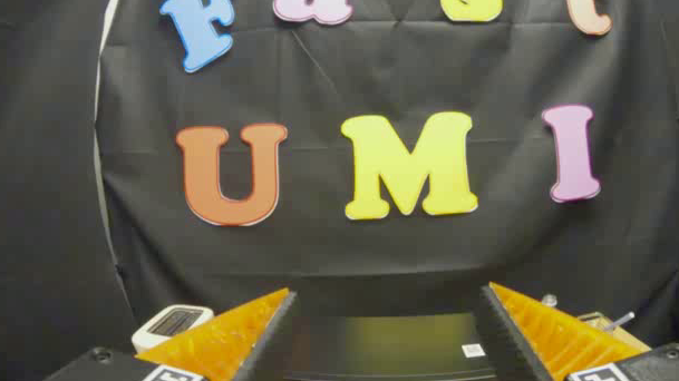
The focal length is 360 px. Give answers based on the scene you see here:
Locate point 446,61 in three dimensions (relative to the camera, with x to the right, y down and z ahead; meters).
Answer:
(0.296, -0.415, 0.920)

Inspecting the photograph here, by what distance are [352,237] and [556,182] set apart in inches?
23.17

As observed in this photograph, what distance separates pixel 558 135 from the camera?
0.870m

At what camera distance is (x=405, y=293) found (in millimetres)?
905

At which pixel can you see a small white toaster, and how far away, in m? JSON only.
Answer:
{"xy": [172, 324], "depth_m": 0.664}

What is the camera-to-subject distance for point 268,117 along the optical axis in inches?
37.36

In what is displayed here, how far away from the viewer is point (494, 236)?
2.900ft

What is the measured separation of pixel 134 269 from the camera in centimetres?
95.0

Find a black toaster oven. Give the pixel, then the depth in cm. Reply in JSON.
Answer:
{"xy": [387, 375], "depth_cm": 47.5}

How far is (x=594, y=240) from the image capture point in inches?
33.65

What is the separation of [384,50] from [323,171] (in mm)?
424

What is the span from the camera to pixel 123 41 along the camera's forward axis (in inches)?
37.92

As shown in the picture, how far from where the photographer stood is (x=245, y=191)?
947 mm

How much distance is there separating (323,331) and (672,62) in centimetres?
151.3

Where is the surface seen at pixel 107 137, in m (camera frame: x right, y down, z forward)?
(-0.734, -0.159, 0.937)

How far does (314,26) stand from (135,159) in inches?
27.57
